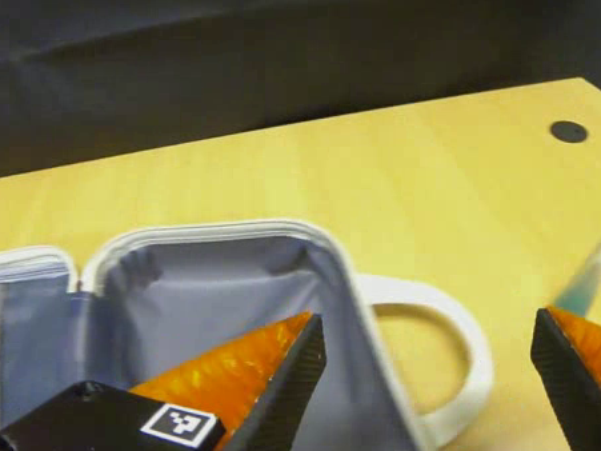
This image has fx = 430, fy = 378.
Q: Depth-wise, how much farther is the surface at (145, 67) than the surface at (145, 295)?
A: 103 mm
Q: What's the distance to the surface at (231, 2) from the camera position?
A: 412 mm
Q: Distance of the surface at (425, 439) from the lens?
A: 196 mm
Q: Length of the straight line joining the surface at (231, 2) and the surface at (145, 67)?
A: 136 mm
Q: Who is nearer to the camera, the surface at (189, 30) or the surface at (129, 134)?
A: the surface at (189, 30)
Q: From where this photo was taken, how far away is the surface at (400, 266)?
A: 366 mm
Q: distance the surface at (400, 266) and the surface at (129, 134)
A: 383 mm
